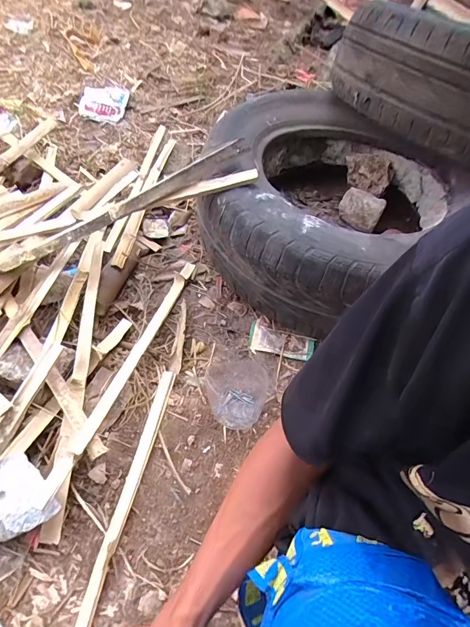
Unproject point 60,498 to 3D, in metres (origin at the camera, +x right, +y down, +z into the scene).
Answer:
(-0.255, 0.271, 0.543)

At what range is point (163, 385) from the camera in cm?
64.8

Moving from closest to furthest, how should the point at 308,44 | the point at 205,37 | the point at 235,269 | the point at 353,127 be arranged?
1. the point at 235,269
2. the point at 353,127
3. the point at 205,37
4. the point at 308,44

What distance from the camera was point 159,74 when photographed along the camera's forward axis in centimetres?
118.2

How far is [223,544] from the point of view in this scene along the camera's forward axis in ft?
1.15

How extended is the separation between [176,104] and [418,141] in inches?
29.88

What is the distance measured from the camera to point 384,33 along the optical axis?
0.65 meters

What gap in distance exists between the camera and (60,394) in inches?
22.84

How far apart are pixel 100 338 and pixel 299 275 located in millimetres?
396

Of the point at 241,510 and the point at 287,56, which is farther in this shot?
the point at 287,56

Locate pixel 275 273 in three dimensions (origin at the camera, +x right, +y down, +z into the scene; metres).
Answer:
(0.065, -0.064, 0.587)

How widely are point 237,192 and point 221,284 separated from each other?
21.7 centimetres

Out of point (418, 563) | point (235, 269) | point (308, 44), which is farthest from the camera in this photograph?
point (308, 44)

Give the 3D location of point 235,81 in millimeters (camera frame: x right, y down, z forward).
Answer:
(1, -767, 1226)

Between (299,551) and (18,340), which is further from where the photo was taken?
(18,340)

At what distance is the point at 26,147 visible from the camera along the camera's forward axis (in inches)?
33.09

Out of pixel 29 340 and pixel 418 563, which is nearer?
pixel 418 563

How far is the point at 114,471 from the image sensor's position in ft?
1.86

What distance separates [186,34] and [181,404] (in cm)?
139.6

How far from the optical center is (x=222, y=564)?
13.73 inches

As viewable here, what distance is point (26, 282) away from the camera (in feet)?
2.31

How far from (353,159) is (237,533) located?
81.3 cm

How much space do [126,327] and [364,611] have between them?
0.57 metres
